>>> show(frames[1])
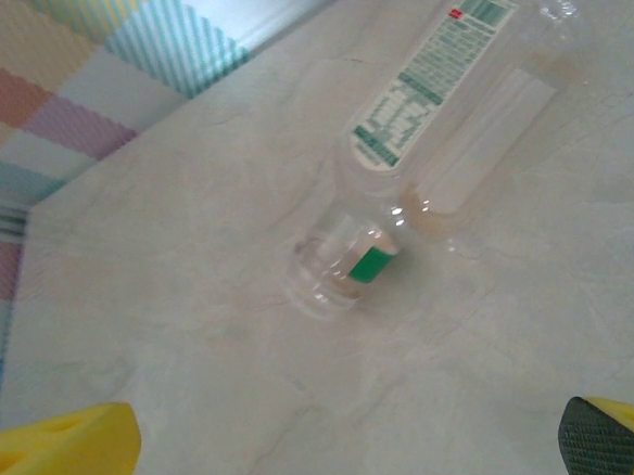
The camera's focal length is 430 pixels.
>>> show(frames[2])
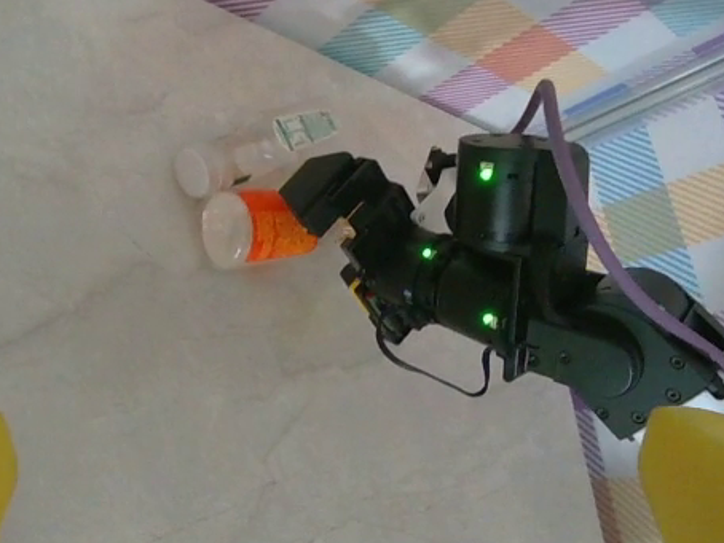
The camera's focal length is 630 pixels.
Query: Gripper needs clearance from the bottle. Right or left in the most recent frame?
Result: right
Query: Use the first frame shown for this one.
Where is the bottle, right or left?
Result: right
